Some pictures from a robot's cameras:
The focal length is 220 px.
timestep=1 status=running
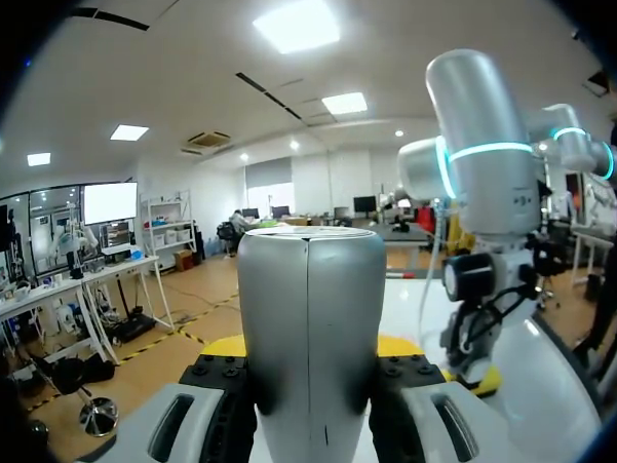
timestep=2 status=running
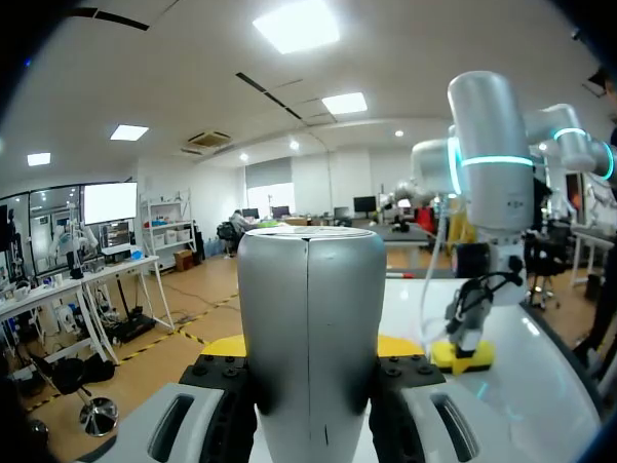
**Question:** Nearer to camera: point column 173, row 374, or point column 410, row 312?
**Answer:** Point column 410, row 312

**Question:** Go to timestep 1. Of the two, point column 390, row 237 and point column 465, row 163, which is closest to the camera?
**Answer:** Point column 465, row 163

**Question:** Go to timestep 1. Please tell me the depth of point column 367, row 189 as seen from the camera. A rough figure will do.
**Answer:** Around 4.7 m

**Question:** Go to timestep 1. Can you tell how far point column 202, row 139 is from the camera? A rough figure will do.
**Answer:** Around 3.6 m

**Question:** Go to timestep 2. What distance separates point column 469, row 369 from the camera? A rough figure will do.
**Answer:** Around 0.2 m

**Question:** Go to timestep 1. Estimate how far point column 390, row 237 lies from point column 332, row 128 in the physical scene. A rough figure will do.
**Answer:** Around 3.0 m

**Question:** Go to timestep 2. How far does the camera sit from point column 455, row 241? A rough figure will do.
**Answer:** Around 3.0 m

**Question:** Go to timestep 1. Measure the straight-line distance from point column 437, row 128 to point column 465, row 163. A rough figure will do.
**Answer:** Around 4.5 m

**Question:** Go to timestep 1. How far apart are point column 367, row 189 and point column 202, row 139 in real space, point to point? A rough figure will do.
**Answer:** Around 3.7 m

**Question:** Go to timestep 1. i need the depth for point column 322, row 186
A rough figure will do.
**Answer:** Around 5.0 m

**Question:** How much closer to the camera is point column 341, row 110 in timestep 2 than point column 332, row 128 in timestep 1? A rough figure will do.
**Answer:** 0.7 m

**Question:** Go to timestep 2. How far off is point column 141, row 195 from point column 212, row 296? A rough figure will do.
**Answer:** Around 2.9 m

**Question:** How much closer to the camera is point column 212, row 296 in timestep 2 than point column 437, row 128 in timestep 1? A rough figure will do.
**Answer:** 0.8 m

